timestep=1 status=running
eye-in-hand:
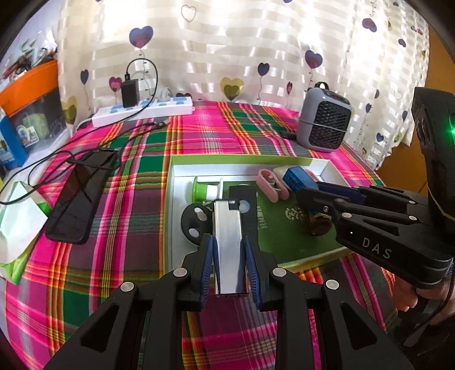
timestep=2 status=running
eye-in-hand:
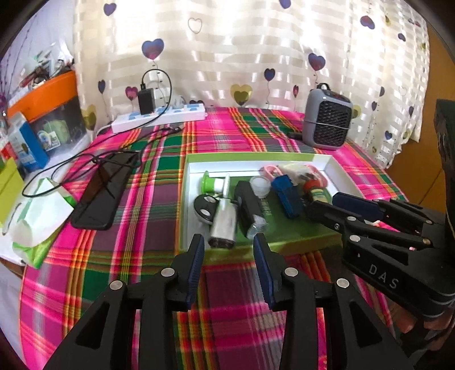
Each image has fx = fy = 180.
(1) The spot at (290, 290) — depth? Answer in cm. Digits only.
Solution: 6.8
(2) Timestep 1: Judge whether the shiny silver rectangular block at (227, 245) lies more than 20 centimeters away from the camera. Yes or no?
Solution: No
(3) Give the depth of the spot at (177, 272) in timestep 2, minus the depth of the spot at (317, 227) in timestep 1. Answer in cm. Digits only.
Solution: -9.4
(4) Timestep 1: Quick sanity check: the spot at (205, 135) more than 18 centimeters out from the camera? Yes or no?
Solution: Yes
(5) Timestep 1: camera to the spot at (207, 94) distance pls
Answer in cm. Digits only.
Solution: 44.5
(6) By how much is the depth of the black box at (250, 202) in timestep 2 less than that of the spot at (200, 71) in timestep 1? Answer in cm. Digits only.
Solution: 20.6
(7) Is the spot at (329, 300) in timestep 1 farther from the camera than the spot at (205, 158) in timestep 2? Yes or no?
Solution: No
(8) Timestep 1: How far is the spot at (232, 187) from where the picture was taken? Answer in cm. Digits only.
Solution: 17.0
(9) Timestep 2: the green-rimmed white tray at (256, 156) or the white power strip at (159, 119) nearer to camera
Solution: green-rimmed white tray
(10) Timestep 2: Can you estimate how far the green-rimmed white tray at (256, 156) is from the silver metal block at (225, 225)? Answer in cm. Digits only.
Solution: 13.6
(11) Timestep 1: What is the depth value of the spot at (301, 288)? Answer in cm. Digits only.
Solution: 6.4
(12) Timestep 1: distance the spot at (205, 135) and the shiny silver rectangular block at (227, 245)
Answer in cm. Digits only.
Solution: 23.9
